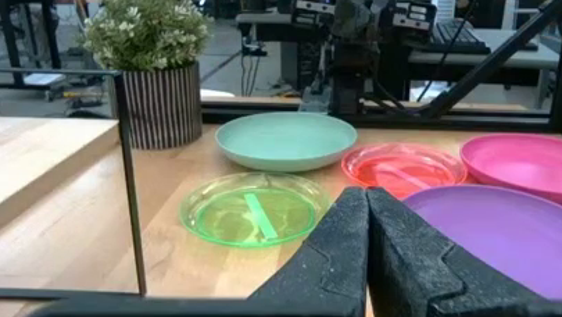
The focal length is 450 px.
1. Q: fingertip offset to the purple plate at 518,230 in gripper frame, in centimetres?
To get to the purple plate: 18.4 centimetres right, 18.7 centimetres down and 29.3 centimetres forward.
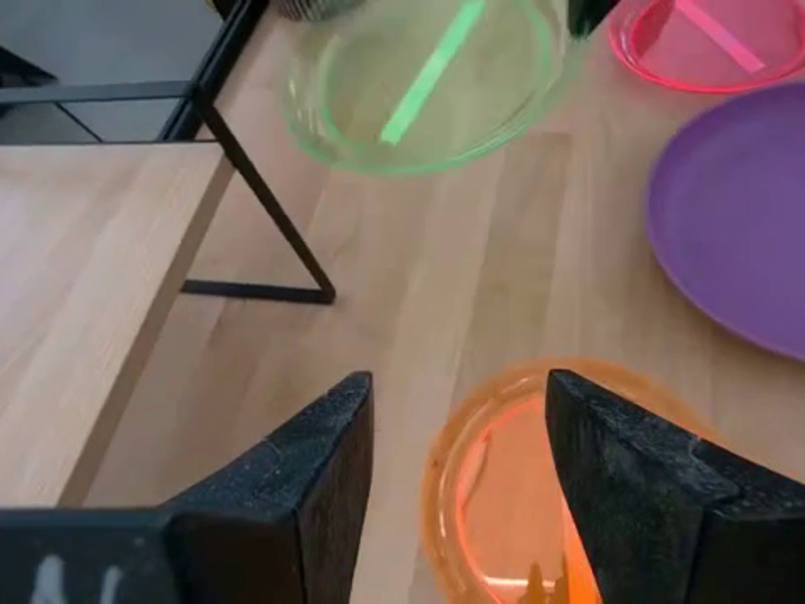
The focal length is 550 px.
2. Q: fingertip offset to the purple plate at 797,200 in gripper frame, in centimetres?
To get to the purple plate at 797,200: 22.6 centimetres right, 0.4 centimetres up and 23.8 centimetres forward.
